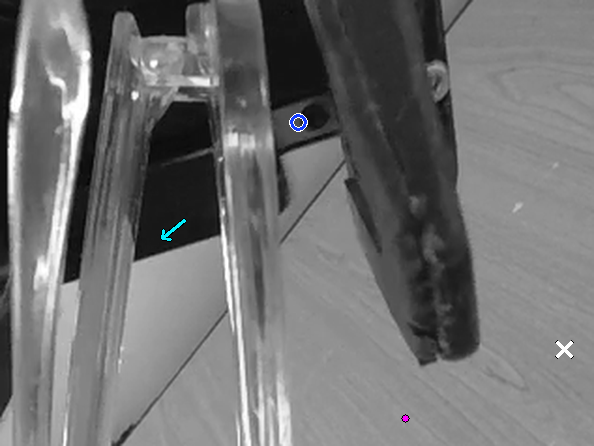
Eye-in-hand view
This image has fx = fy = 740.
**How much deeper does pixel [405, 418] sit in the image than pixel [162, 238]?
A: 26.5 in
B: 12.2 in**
B

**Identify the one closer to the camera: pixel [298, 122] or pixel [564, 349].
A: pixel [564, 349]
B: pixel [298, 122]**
B

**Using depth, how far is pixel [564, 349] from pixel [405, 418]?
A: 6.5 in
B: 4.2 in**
B

